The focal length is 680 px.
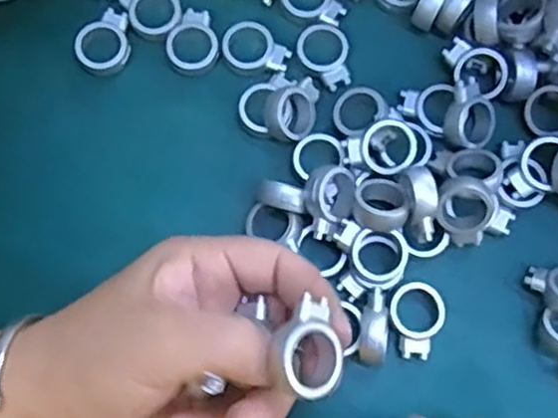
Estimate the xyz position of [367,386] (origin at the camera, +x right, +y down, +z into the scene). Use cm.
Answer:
(4.1, 8.2, 31.4)

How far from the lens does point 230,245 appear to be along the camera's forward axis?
0.254m

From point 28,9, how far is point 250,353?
22.7cm

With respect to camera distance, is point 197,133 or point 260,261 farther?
point 197,133

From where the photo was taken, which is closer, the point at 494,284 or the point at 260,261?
the point at 260,261

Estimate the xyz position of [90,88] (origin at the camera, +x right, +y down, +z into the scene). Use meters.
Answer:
(-0.095, -0.061, 0.344)

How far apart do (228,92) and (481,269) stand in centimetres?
15.1

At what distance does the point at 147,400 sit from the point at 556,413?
192 millimetres

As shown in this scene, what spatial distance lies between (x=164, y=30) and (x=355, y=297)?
0.533ft

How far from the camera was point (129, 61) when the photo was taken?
343 millimetres

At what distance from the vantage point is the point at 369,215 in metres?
0.308

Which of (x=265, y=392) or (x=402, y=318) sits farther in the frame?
(x=402, y=318)

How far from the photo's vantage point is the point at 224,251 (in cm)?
25.2

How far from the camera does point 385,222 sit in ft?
1.008

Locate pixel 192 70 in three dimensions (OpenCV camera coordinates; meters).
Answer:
(-0.043, -0.069, 0.340)

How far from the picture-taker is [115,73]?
343 millimetres

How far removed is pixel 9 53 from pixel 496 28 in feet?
0.796

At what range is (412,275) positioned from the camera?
325 mm

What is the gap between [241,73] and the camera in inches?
13.50

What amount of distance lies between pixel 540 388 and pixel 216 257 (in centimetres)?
17.0

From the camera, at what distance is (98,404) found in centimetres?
23.0
